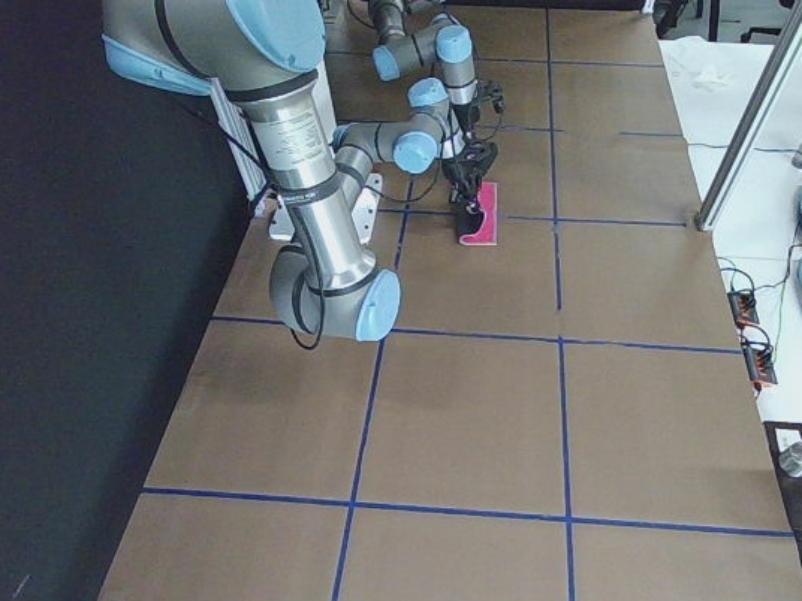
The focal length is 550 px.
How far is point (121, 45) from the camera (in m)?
0.633
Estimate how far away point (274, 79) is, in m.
0.627
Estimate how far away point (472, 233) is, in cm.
140.7
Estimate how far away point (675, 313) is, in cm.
128.7
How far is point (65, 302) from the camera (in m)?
0.902
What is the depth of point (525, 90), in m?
1.823
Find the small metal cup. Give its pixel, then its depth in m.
(795, 459), 1.083 m
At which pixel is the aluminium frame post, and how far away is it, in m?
(757, 132), 1.185 m
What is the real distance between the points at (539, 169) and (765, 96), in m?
0.599
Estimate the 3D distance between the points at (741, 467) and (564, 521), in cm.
36.7
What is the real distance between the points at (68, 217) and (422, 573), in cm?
82.6
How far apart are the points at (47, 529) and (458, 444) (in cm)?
71.8
